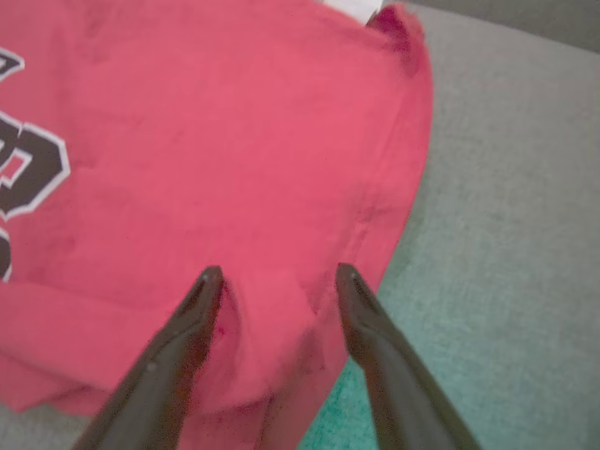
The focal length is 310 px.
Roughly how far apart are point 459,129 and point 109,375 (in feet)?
0.580

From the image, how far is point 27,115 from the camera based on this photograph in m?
0.143

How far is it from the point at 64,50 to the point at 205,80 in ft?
0.280

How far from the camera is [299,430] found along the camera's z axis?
9.9cm

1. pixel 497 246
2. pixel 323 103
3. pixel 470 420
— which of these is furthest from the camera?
pixel 323 103

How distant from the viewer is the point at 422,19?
195 mm

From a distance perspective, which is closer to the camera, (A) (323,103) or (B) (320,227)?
(B) (320,227)

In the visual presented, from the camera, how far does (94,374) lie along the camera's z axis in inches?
3.61

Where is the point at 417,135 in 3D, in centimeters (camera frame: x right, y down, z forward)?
(4.9, -3.7, 13.7)

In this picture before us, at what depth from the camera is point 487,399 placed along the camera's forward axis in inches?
4.21

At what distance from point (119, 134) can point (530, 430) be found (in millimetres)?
205

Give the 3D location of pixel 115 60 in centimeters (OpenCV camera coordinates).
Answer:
(-9.6, -8.6, 15.8)

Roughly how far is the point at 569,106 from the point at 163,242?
0.208 metres

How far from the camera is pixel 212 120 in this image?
0.472 ft

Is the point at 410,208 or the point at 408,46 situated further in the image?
the point at 408,46

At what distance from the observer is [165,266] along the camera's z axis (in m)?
0.119

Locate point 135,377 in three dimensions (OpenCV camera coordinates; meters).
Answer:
(-0.035, 0.033, 0.061)

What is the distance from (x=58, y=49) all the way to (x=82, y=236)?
4.58 inches

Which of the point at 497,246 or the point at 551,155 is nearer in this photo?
the point at 497,246

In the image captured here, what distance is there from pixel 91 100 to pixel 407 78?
15.3 centimetres

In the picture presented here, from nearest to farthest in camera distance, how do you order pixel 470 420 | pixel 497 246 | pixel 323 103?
pixel 470 420
pixel 497 246
pixel 323 103

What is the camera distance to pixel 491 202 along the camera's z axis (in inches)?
5.37

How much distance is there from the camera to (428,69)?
0.476ft
